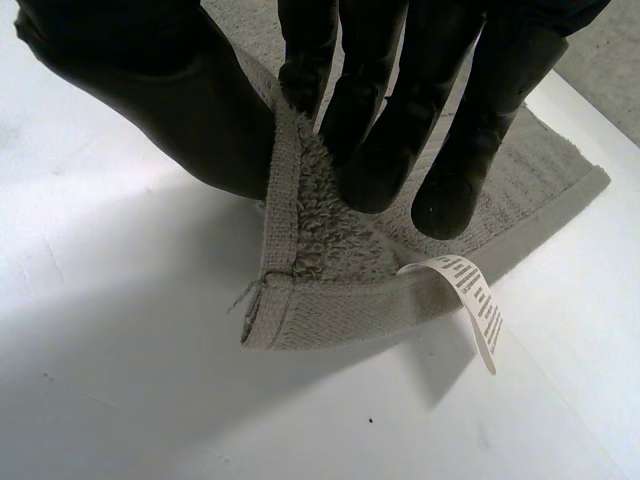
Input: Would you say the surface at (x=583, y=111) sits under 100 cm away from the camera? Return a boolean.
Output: True
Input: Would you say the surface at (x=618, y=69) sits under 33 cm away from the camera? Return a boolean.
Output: False
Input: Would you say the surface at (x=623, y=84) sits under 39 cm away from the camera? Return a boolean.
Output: False
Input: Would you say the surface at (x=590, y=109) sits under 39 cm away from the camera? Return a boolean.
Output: False
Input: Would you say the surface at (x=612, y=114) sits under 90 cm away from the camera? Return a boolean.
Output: True
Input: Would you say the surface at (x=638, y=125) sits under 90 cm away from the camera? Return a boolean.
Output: True
